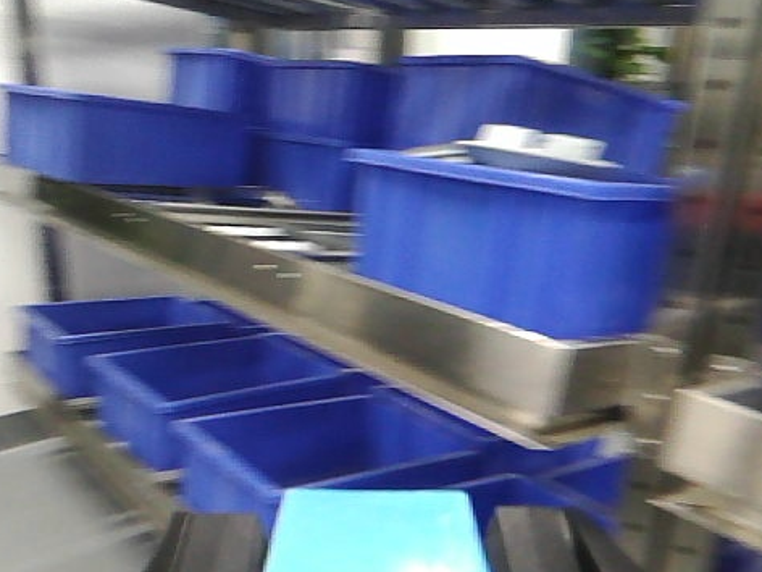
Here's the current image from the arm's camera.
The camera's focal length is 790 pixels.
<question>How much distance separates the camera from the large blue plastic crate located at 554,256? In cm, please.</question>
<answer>76.7 centimetres.</answer>
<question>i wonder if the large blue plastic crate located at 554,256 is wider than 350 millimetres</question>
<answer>Nope.</answer>
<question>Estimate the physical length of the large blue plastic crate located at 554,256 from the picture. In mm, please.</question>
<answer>352 millimetres.</answer>
